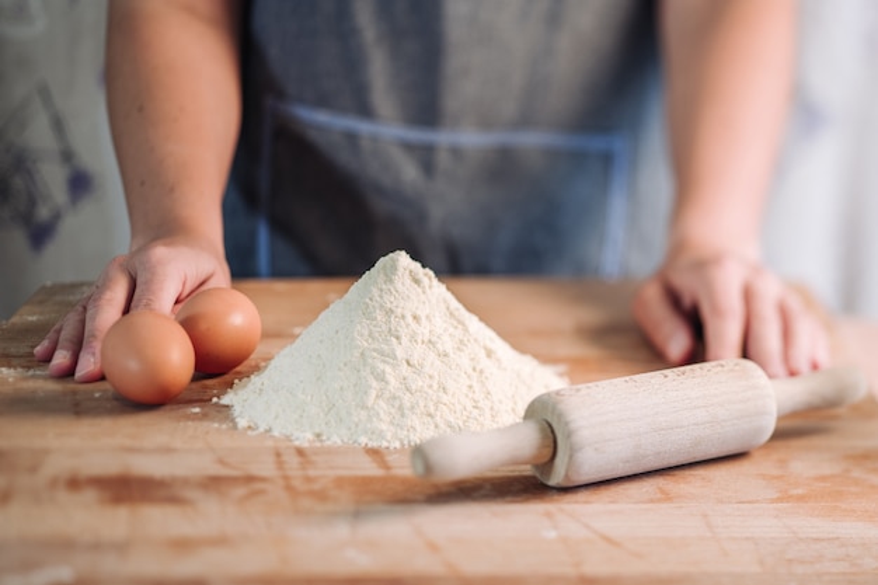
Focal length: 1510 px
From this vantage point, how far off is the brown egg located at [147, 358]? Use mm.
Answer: approx. 834 millimeters
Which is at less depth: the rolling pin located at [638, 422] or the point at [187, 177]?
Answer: the rolling pin located at [638, 422]
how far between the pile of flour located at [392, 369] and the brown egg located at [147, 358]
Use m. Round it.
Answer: approx. 0.14 meters
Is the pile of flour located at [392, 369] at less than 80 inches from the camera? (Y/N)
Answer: Y
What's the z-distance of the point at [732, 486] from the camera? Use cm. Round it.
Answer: approx. 84 centimeters
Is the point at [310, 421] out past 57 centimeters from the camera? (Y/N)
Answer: Y
